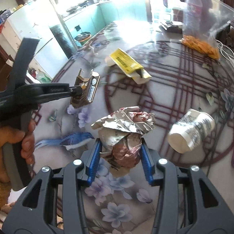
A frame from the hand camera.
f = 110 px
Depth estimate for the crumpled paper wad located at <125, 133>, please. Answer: approx. 10.9 centimetres
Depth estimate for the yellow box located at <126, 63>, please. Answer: approx. 23.7 centimetres
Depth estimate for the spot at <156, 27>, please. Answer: approx. 38.9 centimetres
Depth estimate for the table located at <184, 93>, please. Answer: approx. 22.6 centimetres
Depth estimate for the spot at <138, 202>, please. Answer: approx. 16.0 centimetres
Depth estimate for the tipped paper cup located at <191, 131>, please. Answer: approx. 14.8 centimetres
